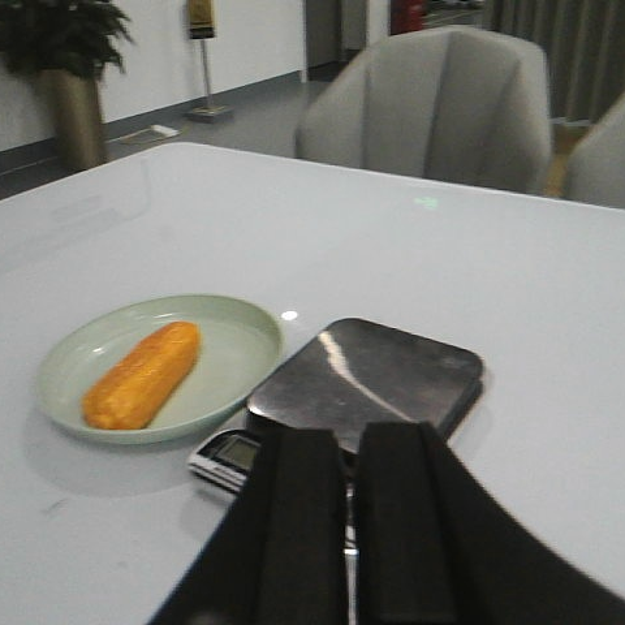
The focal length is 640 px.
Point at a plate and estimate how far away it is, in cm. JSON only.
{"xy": [241, 345], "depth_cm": 56.9}
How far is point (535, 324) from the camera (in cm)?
59.9
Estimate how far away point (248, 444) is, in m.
0.434
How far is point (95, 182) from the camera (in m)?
1.016
